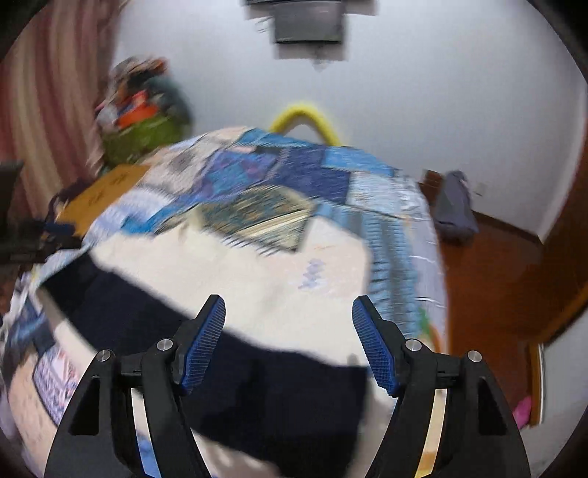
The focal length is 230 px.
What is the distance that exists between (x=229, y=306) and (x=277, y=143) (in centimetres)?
59.1

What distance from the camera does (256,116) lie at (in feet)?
4.396

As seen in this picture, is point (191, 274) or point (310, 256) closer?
point (191, 274)

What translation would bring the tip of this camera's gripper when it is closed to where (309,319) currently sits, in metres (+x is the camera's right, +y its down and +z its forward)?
(0.022, 0.039, 0.090)

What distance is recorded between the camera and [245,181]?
554mm

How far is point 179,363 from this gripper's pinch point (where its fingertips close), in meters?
0.075

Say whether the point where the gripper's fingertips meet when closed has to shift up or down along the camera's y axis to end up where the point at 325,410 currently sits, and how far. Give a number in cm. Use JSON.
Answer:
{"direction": "down", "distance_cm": 10.3}

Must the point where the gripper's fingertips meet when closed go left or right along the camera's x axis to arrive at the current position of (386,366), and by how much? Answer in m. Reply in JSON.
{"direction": "right", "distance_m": 0.035}

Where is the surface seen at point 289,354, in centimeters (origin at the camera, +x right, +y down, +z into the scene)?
(0.2, 10.7, 20.3)

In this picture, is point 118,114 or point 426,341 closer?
point 426,341

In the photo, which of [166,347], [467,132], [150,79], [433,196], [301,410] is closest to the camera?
[166,347]

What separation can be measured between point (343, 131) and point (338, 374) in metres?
1.375

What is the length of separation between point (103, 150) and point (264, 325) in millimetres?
2017

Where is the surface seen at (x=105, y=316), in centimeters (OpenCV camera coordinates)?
(-22.9, 9.1, 20.9)

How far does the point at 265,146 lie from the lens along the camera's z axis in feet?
2.202

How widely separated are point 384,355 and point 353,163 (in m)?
0.593

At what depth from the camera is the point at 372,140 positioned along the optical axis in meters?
1.225

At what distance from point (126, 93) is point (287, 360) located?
2009 mm

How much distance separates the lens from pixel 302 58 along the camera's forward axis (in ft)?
3.247

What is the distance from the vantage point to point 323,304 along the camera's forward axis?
24.1 cm

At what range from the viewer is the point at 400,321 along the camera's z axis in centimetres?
22.3

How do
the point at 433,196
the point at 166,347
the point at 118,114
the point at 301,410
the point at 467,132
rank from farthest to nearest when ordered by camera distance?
the point at 118,114 > the point at 467,132 > the point at 433,196 > the point at 301,410 > the point at 166,347

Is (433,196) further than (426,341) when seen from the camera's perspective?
Yes

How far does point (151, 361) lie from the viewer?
2.40 inches

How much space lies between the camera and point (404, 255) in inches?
13.76

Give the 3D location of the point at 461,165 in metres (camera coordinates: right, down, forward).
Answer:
(1.130, -0.510, 1.081)

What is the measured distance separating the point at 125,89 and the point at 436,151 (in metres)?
2.254
